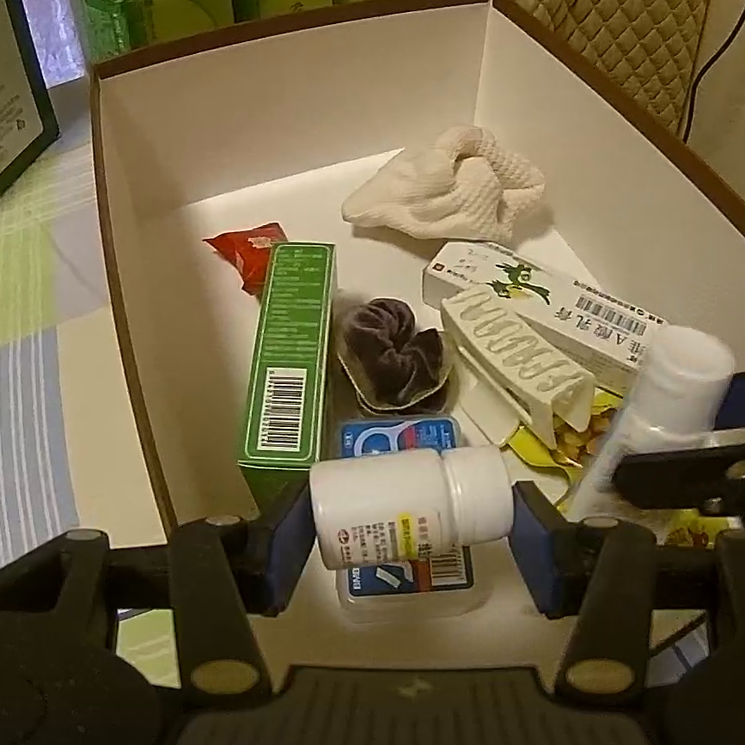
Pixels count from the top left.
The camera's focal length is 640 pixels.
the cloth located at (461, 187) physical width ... 5.9 cm.
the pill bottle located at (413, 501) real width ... 2.5 cm.
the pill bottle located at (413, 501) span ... 4.5 cm.
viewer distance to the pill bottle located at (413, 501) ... 14.1 cm.
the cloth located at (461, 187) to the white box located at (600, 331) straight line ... 10.5 cm.
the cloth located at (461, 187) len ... 9.8 cm.
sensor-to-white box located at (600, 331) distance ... 31.2 cm.
